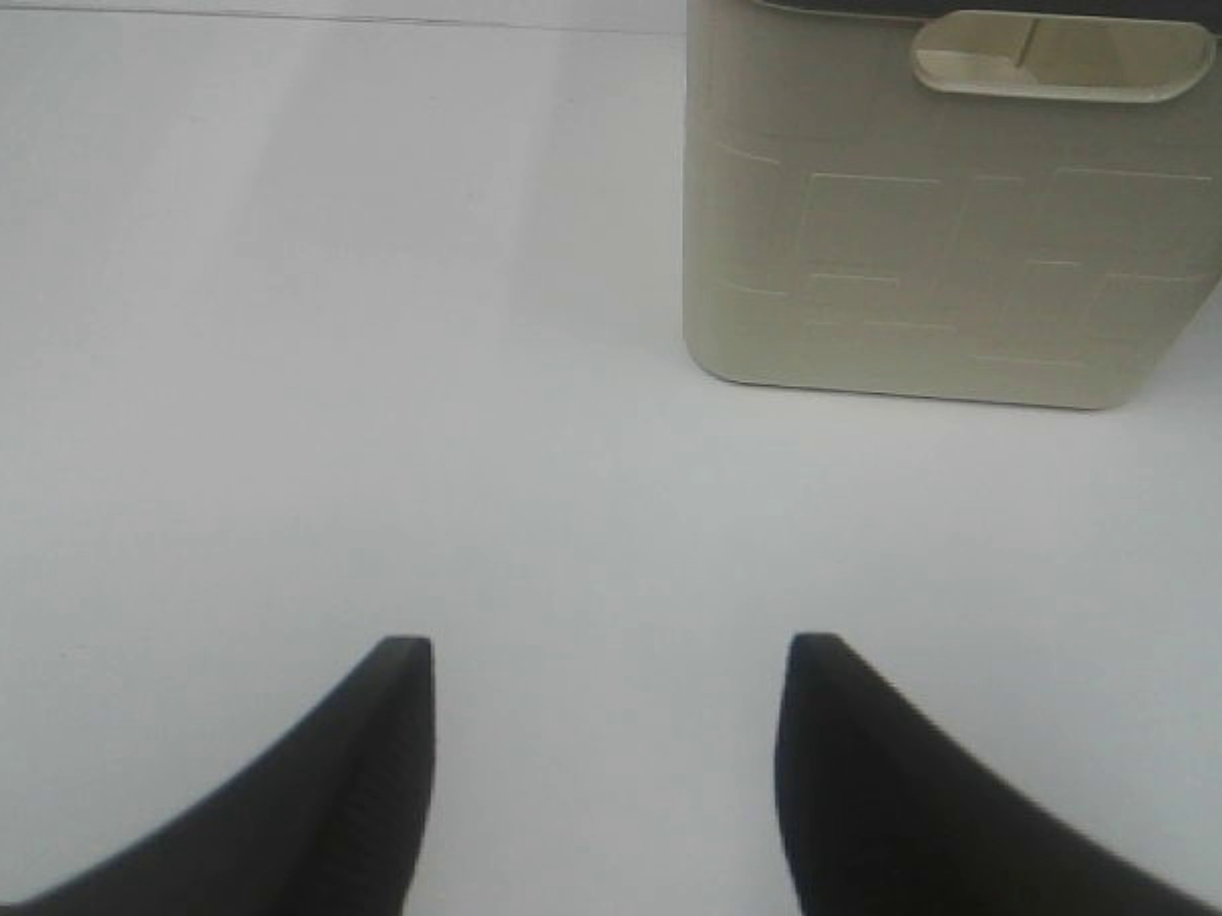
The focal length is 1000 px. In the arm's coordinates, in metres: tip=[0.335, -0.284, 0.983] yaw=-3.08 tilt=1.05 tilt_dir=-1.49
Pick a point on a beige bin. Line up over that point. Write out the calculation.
Beige bin: at (949, 224)
Where the gripper would land: below the image
Error right in the image ≈ 0.121 m
Error up in the image ≈ 0.231 m
Image right, in the arm's axes = (cos(yaw), sin(yaw)) = (cos(-3.08), sin(-3.08)) = (-0.998, -0.062)
Image up, in the arm's axes = (-sin(yaw), cos(yaw)) = (0.062, -0.998)
Move = error right * image right + error up * image up = 0.121 * (-0.998, -0.062) + 0.231 * (0.062, -0.998) = (-0.106, -0.238) m
New position = tip + move = (0.335, -0.284) + (-0.106, -0.238) = (0.229, -0.522) m
Length of the move = sqrt((-0.106)^2 + (-0.238)^2) = 0.261 m
Lined up already (within 0.02 m)? 0.261 >= 0.02, so no
